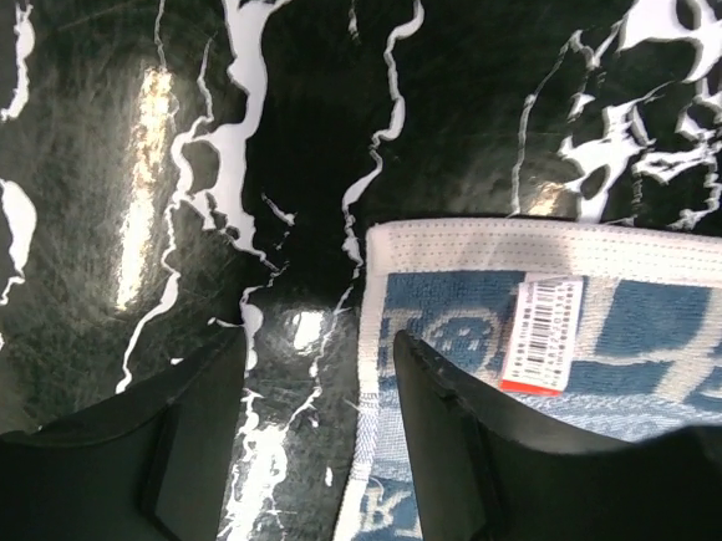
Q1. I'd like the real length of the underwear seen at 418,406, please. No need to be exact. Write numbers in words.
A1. no underwear in view

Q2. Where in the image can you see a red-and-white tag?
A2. 542,333

